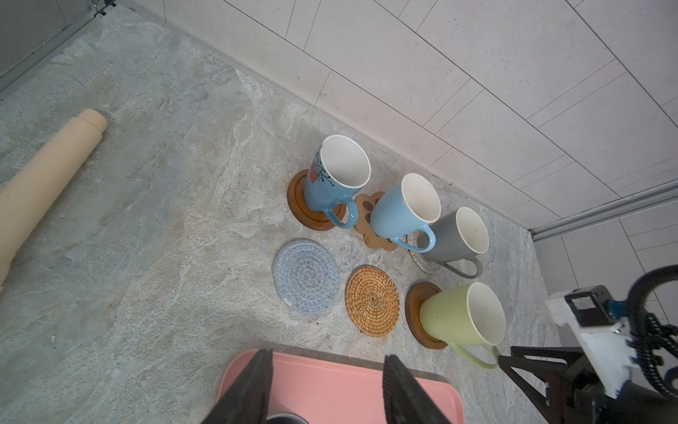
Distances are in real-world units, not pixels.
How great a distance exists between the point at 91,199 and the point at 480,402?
2.167 ft

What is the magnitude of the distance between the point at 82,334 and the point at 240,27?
0.497 metres

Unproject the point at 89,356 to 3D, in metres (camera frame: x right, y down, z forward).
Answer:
(-0.238, 0.122, 0.237)

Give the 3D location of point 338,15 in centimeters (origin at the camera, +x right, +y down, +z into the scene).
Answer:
(1.8, -33.2, 40.4)

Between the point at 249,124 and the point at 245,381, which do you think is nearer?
the point at 245,381

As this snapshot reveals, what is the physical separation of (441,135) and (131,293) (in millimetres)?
629

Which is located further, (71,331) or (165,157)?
(165,157)

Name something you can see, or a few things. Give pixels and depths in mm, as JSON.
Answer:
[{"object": "tan paw-print coaster", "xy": [378, 243], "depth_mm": 447}]

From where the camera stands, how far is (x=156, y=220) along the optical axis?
307 millimetres

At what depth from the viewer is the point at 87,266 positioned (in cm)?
26.1

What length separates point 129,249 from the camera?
0.284 metres

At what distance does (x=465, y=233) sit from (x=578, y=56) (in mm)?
320

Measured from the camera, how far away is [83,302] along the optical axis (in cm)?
25.0

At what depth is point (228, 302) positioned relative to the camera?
0.309 m

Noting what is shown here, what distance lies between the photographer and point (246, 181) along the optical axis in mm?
382

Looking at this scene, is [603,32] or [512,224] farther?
[512,224]

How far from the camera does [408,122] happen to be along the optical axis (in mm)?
545

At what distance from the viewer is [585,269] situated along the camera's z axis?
0.655 metres
